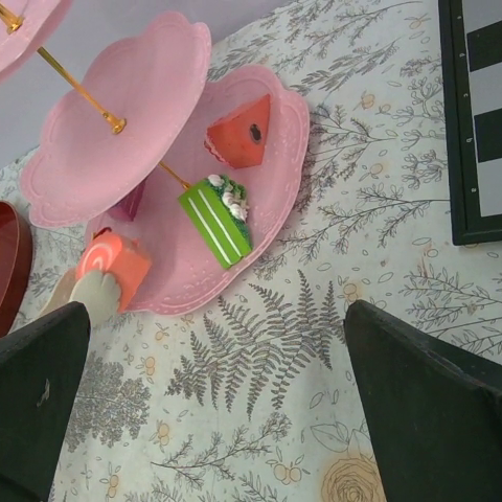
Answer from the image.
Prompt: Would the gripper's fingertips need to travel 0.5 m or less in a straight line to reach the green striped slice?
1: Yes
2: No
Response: 1

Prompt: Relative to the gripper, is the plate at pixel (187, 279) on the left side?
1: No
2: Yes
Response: 2

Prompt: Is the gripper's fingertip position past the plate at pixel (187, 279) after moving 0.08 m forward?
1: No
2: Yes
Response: 1

